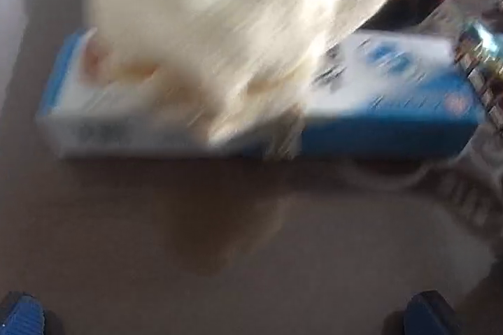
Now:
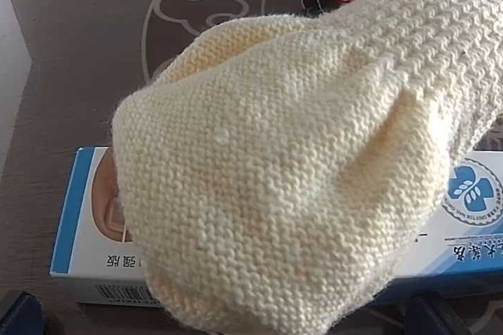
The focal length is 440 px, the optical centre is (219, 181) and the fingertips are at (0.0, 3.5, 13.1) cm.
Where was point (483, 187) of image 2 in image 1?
[403, 59]
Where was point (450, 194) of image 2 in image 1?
[371, 60]
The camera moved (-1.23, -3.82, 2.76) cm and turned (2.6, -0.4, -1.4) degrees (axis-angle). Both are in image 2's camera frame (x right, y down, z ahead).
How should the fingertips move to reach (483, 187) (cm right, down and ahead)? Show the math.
In image 1: (403, 59)
Lens distortion: too large to triangulate
Depth by eye: about 11.8 cm
Right of the camera: about 8.1 cm
Down from the camera: about 0.2 cm
From the fingertips = (right, down, depth) - fingertips = (8.1, 0.2, 11.8) - (0.0, 3.5, 13.1) = (8.1, -3.3, -1.3) cm
Is that point where the fingertips would close? no
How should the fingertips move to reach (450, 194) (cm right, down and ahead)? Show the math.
In image 1: (371, 60)
Lens distortion: too large to triangulate
Depth by eye: about 11.6 cm
Right of the camera: about 6.7 cm
Down from the camera: about 0.4 cm
From the fingertips = (right, down, depth) - fingertips = (6.7, 0.4, 11.6) - (0.0, 3.5, 13.1) = (6.7, -3.1, -1.5) cm
Is that point where the fingertips would close? no
